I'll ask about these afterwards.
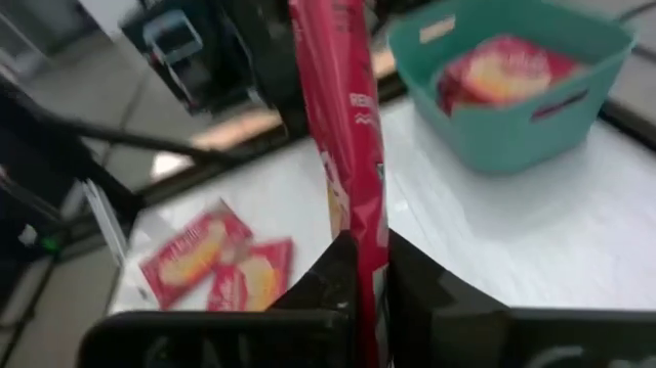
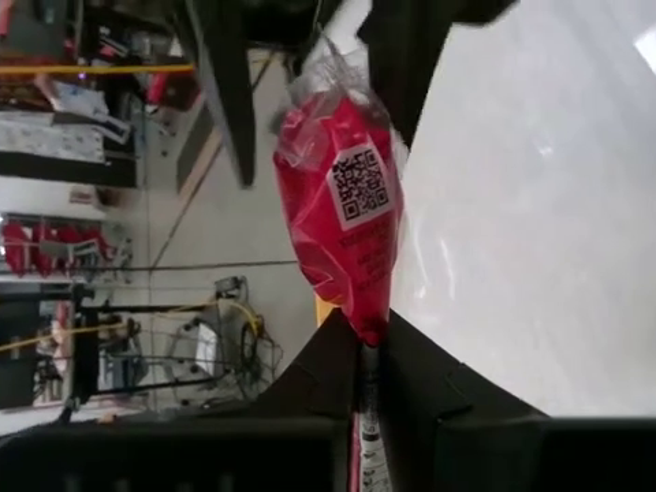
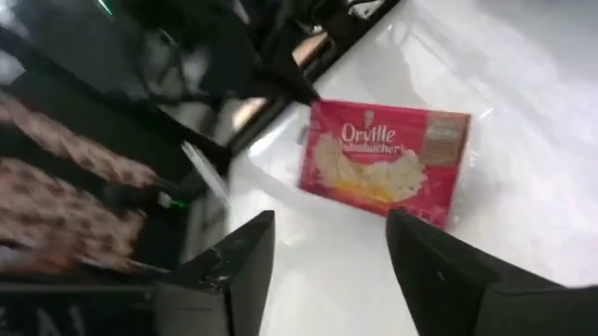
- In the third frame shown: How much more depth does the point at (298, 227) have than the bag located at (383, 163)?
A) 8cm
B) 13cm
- B
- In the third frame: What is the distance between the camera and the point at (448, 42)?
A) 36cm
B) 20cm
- A
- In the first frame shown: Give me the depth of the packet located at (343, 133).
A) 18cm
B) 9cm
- B
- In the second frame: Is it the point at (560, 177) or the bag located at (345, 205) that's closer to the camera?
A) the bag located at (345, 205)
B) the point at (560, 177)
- A
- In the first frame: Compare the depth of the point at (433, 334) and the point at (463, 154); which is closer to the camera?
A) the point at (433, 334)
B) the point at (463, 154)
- A
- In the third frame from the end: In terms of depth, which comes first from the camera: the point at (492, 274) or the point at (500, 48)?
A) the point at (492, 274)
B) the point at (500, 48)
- A
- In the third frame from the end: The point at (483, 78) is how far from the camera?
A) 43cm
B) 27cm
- A
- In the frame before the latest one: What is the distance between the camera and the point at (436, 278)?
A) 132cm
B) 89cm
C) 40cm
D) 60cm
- C
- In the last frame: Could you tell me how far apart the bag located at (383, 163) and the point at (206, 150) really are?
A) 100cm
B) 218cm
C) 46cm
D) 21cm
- C
